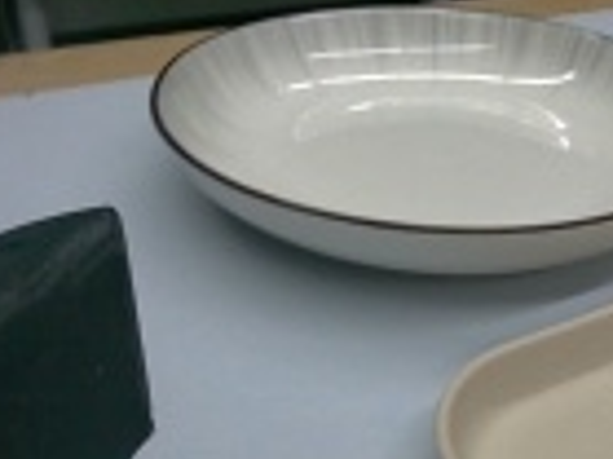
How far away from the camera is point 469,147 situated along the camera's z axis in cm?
34.5

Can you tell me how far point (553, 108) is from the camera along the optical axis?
363 millimetres

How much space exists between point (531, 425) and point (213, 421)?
7.1 centimetres

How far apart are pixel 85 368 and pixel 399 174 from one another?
0.248 metres

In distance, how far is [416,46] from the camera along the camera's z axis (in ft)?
1.252

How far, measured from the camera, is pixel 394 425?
0.707 ft

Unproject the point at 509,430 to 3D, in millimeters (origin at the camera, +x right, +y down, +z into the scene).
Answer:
(46, 45, 210)

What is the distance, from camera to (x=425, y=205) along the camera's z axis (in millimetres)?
305

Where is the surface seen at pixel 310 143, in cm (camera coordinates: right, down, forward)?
(0.3, -3.0, 34.6)

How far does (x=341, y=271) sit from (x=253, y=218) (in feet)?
0.101

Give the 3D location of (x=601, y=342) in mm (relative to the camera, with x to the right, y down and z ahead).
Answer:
(73, 28, 228)

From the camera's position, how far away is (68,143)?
1.148 feet

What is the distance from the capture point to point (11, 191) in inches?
12.46

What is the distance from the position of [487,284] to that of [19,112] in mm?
192

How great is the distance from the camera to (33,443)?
0.077m

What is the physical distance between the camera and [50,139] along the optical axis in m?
0.353
